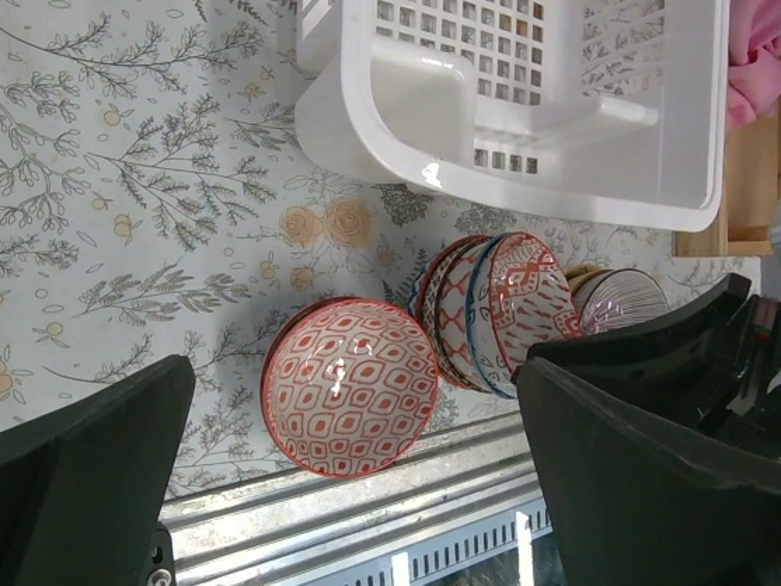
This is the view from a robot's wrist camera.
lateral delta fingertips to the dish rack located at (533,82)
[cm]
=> Roughly 15.8 centimetres to the right for the dish rack.
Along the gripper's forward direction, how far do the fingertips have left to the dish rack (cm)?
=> Still 38.9 centimetres.
